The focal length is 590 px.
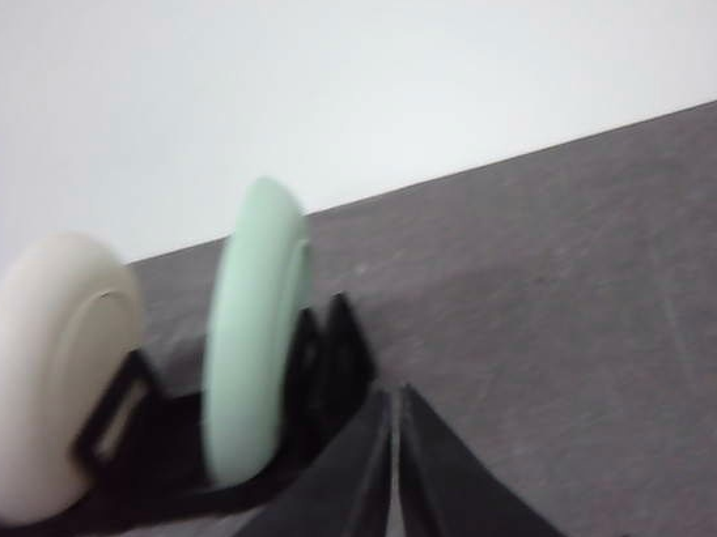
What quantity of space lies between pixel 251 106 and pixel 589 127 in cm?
41.9

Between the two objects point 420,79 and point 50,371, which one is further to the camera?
point 420,79

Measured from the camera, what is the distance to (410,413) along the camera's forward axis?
11.2 centimetres

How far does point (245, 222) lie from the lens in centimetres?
31.7

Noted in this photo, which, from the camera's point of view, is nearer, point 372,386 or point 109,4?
point 372,386

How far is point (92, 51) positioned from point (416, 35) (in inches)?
15.21

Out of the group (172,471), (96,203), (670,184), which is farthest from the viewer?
(96,203)

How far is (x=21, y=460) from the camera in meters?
0.35

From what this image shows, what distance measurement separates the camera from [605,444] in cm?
34.2

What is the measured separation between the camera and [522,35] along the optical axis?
0.68m

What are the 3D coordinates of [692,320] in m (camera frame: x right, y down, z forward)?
(0.233, 0.036, 0.401)

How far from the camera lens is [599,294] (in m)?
0.46

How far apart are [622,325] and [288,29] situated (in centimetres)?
50.2

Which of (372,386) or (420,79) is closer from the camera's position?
(372,386)

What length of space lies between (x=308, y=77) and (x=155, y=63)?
0.601 feet

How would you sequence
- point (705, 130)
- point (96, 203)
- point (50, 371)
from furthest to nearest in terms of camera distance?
point (96, 203), point (705, 130), point (50, 371)

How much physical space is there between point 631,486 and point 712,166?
0.39 metres

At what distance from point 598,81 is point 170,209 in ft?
1.89

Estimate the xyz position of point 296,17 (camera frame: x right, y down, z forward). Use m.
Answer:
(-0.071, -0.289, 0.688)

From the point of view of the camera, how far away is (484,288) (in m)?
0.52

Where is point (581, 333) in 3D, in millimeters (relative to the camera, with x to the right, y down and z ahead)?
(164, 48, 427)

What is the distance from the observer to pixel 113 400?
1.429ft

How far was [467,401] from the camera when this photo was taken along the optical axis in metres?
0.41
